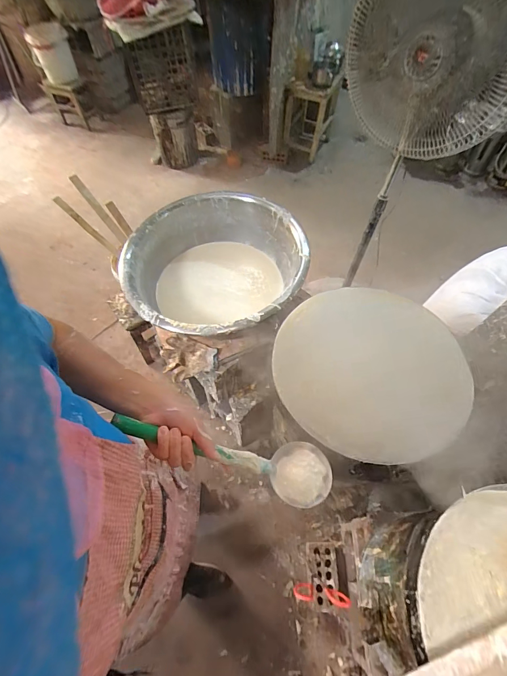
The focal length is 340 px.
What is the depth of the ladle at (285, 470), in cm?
47.9
